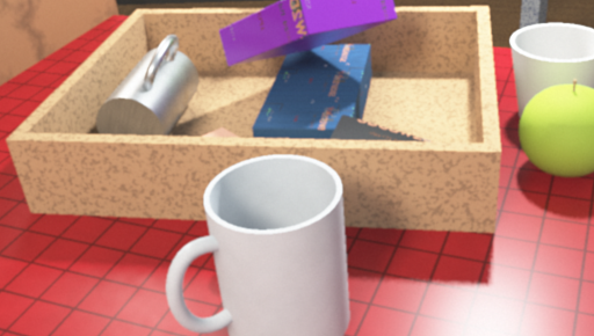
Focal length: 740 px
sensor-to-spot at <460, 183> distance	56.0 cm.
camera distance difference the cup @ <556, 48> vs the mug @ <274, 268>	29.0 cm.
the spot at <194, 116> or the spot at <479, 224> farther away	The spot at <194, 116>.
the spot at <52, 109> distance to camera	66.6 cm.
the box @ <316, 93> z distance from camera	71.2 cm.
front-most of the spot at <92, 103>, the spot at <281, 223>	The spot at <281, 223>.
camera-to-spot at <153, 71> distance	69.2 cm.
